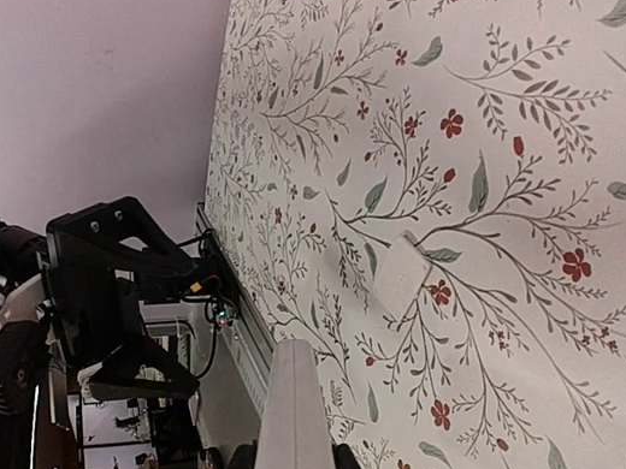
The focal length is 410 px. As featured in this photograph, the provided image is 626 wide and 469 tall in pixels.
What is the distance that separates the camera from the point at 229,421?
653 mm

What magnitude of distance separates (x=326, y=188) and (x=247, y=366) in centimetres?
31.3

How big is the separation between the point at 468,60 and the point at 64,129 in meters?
0.69

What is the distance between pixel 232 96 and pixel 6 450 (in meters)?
5.07

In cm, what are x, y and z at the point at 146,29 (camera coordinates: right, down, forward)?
(-29.0, -36.8, 62.8)

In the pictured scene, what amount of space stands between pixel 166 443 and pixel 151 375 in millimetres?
3788

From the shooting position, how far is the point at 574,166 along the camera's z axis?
151 mm

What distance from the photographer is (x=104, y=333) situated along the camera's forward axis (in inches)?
10.64

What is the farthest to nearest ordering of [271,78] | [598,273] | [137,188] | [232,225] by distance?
[137,188], [232,225], [271,78], [598,273]

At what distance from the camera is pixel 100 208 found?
0.23 meters

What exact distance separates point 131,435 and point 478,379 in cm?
412.4

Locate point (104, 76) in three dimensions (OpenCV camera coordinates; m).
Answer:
(-0.367, -0.287, 0.632)

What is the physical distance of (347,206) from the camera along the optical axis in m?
0.32

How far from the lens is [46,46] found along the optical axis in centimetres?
56.2

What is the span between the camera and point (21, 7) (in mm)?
510

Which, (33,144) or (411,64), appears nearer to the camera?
(411,64)

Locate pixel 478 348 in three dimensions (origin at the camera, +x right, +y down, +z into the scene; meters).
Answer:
(0.088, 0.059, 0.200)

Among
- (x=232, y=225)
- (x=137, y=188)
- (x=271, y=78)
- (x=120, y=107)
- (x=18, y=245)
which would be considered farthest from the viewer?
(x=137, y=188)

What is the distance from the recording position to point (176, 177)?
2.518 feet

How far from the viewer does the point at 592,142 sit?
5.60 inches

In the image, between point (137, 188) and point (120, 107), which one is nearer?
point (120, 107)

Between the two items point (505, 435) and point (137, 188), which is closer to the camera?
point (505, 435)

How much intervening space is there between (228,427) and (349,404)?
432mm
